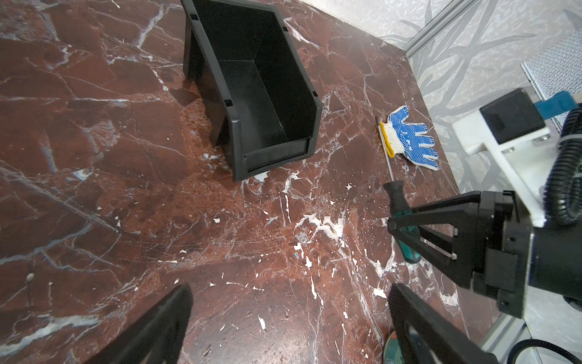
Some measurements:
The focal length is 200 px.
- TCP line-up move for the bin at pixel (283, 72): Left by 0.2 inches, up by 3.4 inches
- camera depth of the bin at pixel (283, 72): 10.9 inches
